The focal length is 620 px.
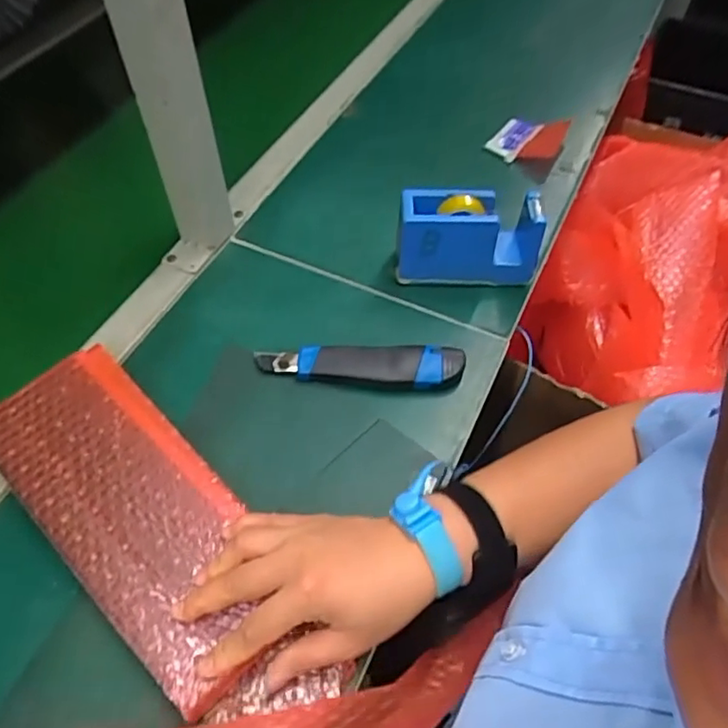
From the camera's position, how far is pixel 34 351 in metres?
0.929

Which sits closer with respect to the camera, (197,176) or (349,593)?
(349,593)

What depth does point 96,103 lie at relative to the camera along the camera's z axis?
964mm

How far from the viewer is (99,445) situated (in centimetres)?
47.1

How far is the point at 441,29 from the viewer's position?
985 millimetres

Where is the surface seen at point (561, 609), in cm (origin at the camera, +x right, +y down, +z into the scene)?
(9.7, 12.0, 30.4)

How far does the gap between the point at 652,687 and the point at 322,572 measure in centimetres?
19.3

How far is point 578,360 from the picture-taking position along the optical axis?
2.821ft

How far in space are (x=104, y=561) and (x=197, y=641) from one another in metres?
0.087

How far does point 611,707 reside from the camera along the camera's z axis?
238 millimetres

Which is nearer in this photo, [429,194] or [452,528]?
[452,528]

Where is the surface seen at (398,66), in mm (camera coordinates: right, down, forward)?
(50, -434, 904)

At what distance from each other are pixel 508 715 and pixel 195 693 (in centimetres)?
20.5

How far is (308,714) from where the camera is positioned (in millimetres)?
371

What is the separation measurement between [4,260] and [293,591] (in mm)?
676

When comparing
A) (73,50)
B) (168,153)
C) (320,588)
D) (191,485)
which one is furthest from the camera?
(73,50)

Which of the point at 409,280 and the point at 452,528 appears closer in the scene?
the point at 452,528

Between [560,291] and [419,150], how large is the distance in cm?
33.7

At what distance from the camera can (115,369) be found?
51.6 cm

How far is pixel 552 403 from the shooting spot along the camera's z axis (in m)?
0.738

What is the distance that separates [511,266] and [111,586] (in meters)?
0.430

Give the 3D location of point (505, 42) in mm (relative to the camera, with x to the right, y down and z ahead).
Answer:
(272, -616, 1188)

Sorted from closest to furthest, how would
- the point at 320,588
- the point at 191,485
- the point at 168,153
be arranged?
the point at 320,588, the point at 191,485, the point at 168,153
